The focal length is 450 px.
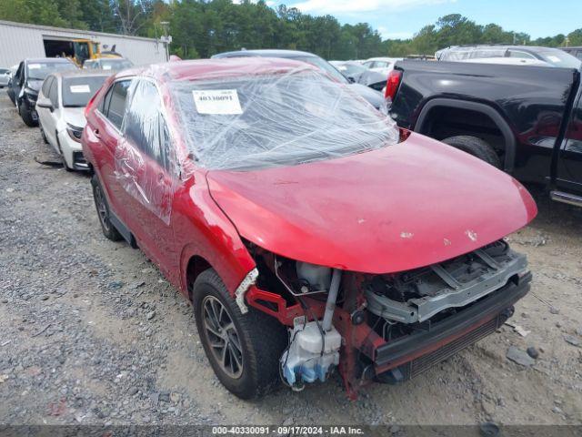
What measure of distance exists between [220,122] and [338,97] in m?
1.08

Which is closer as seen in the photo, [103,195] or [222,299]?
[222,299]

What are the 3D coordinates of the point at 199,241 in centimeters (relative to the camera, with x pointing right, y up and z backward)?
(-48, -12, -235)

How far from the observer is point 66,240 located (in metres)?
4.68

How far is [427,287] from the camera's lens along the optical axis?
2143 millimetres

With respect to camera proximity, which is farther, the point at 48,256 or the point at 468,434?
the point at 48,256

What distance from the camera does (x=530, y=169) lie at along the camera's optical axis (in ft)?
13.7

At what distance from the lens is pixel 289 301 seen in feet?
7.22

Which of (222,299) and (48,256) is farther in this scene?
(48,256)

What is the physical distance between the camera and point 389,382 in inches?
83.2

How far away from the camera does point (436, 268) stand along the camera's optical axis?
87.5 inches

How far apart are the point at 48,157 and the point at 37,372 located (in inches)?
262

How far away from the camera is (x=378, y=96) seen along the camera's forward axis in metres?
7.62

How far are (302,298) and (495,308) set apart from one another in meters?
1.01

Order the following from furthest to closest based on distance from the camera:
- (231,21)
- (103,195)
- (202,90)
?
(231,21)
(103,195)
(202,90)

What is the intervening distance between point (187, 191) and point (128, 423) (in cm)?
129

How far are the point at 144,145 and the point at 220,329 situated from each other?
1378mm

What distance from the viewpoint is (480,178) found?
2.64 m

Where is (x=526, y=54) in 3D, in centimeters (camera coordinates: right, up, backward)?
(439, 307, -834)

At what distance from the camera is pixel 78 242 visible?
463cm

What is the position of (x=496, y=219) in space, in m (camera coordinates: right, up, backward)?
(1.04, -0.01, -2.27)

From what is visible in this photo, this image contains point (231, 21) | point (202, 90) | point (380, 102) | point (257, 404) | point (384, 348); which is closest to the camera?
point (384, 348)

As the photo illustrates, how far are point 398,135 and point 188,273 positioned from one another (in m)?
1.86
